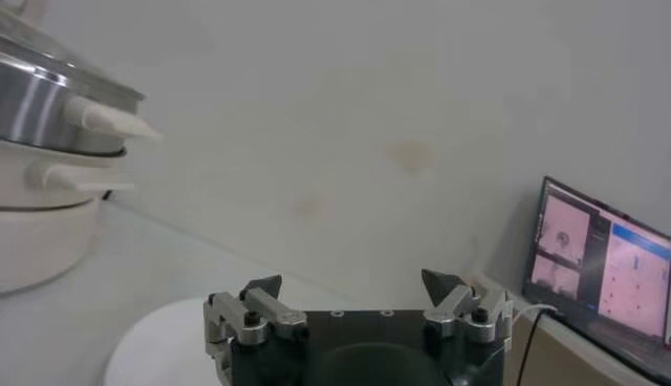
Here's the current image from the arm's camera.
Q: Where in the image can you see the steamer? (Use n/a if it's out of view.)
A: <48, 105>
Q: What's the distance from my viewpoint to the laptop? Tell me briefly. (Use n/a if it's out of view.)
A: The camera is separated from the laptop by 72.4 centimetres.
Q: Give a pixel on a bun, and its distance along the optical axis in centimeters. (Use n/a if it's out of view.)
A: n/a
